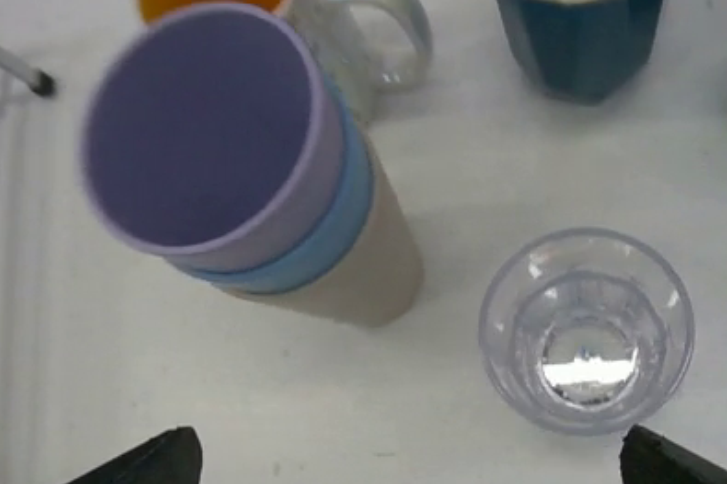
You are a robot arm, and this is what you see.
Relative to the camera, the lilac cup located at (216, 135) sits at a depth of 0.288 m.
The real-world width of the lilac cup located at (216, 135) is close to 0.089 m.
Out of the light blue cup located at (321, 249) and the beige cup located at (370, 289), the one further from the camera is the beige cup.
